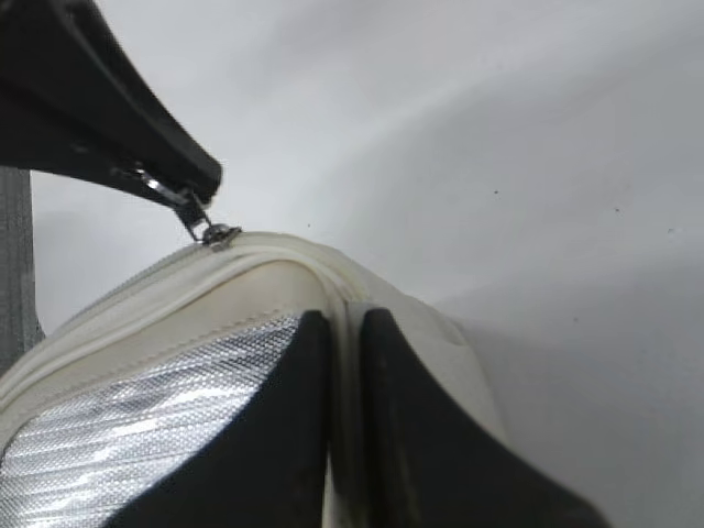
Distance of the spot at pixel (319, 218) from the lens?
12.5 in
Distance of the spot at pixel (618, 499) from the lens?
8.9 in
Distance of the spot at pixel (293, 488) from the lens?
2.4 in
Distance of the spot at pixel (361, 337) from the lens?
4.3 in
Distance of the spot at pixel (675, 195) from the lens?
9.6 in
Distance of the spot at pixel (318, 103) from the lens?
13.3 in
